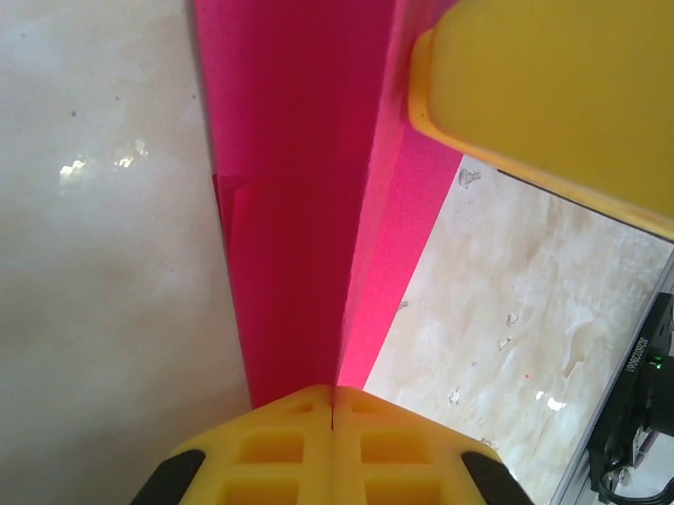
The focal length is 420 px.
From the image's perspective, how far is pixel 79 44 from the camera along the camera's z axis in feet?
0.20

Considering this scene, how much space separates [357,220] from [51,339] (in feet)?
0.20

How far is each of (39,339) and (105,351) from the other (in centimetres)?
1.0

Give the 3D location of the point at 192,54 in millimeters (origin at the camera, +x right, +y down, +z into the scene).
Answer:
(-25, -36, 73)

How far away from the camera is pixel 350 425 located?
72 mm

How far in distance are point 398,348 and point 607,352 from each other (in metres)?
0.24

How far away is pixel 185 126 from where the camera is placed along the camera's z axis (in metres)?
0.07

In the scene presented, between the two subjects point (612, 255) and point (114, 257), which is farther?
point (612, 255)

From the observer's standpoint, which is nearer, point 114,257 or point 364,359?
point 114,257

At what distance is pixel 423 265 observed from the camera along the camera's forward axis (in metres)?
0.13

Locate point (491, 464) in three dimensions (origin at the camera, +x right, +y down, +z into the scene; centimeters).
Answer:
(2.4, 3.1, 6.1)

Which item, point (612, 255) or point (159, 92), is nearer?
point (159, 92)

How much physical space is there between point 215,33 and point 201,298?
0.160 feet

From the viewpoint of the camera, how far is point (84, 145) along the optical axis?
0.211ft

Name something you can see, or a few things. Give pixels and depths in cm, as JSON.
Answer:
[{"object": "paper", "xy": [295, 210], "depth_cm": 8.6}]

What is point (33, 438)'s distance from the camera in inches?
2.55

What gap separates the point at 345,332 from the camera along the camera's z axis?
100 millimetres

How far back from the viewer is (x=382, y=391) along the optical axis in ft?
0.40
